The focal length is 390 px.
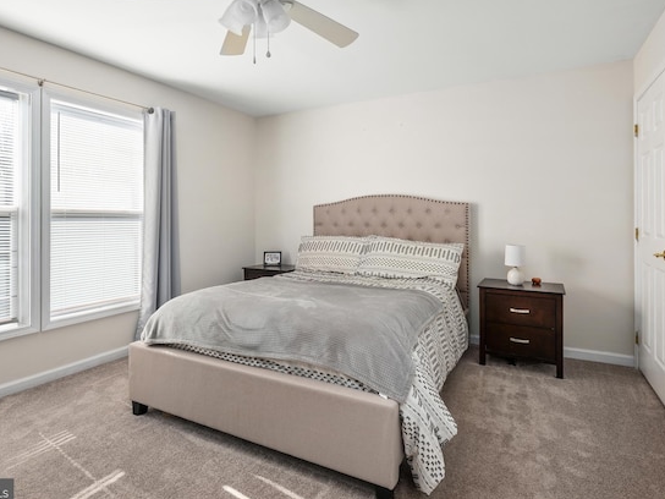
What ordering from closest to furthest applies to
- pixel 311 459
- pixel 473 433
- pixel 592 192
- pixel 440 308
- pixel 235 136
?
1. pixel 311 459
2. pixel 473 433
3. pixel 440 308
4. pixel 592 192
5. pixel 235 136

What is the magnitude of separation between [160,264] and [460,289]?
2.72 metres

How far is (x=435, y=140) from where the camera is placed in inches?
149

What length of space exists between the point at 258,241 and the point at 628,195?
3667 millimetres

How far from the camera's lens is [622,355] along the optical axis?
3.21 meters

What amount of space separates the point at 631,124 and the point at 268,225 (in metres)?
3.58

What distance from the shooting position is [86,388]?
271 centimetres

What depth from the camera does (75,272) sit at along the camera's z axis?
3.01 meters

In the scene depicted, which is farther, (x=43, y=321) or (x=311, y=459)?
(x=43, y=321)

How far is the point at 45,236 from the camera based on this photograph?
2.76 m

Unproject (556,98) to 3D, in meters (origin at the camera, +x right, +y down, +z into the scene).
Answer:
(1.87, -1.26, 3.33)

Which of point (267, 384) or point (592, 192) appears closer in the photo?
point (267, 384)

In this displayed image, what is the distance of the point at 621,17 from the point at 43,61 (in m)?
3.84

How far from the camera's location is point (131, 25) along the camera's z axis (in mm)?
2475

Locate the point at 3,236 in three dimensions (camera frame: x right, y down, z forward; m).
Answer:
(-2.23, -0.09, 2.58)

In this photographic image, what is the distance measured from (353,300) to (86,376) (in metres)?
2.19

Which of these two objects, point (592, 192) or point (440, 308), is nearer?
point (440, 308)

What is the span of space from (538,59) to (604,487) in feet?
9.40

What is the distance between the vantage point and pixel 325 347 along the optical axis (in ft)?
5.88

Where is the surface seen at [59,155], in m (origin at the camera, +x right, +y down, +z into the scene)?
(-2.04, -0.70, 2.86)

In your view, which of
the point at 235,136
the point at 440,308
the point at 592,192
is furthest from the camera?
the point at 235,136

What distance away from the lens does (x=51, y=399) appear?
253 centimetres

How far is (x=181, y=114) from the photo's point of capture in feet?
12.4
